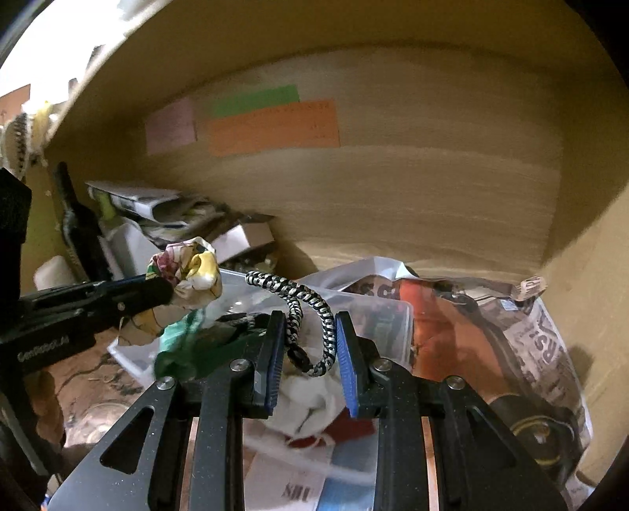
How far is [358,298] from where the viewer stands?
22.4 centimetres

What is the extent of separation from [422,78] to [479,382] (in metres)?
0.341

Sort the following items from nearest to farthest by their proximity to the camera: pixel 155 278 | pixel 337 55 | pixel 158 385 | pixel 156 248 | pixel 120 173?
1. pixel 158 385
2. pixel 155 278
3. pixel 337 55
4. pixel 156 248
5. pixel 120 173

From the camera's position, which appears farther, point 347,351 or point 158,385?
point 347,351

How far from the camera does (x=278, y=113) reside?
279 mm

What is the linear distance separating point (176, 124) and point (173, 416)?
443 mm

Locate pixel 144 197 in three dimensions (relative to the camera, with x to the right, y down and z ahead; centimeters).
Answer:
(-23.4, -9.0, 28.1)

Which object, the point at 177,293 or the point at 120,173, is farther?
the point at 120,173

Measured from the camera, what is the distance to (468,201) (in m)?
0.252

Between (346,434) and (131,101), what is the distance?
0.483 metres

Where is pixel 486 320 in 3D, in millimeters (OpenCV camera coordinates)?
(242, 82, 258)

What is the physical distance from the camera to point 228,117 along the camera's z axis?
302 mm

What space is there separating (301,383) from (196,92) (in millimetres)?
419

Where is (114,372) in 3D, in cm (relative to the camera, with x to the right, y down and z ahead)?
(-26.2, 15.1, 22.1)

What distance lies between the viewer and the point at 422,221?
29.2 centimetres

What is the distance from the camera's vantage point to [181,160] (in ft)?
1.211

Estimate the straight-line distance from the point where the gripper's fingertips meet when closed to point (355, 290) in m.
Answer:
0.228

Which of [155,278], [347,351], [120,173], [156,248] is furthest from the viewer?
[120,173]

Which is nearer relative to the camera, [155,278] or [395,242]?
[155,278]

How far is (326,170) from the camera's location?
30.2 cm

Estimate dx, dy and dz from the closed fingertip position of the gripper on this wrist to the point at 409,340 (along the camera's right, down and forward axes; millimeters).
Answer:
(79, 27, 45)

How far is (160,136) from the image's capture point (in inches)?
13.93

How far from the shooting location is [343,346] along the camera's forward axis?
0.317ft

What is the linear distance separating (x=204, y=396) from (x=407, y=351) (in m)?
0.152

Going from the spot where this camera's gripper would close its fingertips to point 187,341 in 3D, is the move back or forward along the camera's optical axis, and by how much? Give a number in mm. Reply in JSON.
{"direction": "forward", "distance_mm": 44}

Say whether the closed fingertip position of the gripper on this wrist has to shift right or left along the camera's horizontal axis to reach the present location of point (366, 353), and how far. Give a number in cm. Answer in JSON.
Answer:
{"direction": "right", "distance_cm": 2.2}

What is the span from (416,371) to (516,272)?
0.226 m
